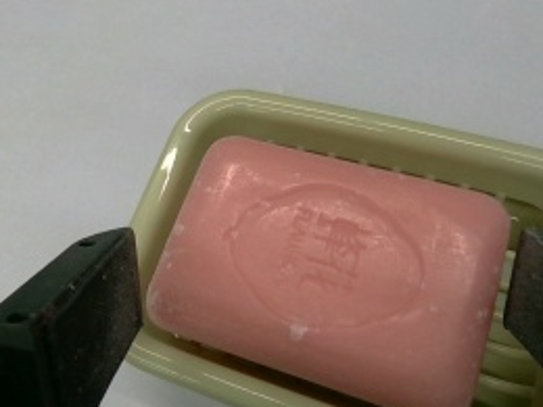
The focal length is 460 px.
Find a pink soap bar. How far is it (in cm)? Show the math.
Position in the image: (326, 274)
Edges: (179, 216), (490, 320)
Size in the image = √((490 - 179)² + (320 - 216)²) = 328 px
Actual size ≈ 7.5 cm
Depth = focal length · actual size / size in the image = 460 · 7.5 / 328 = 10.5 cm
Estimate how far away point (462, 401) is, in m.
0.096
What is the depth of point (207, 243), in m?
0.107
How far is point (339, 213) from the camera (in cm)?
10.5
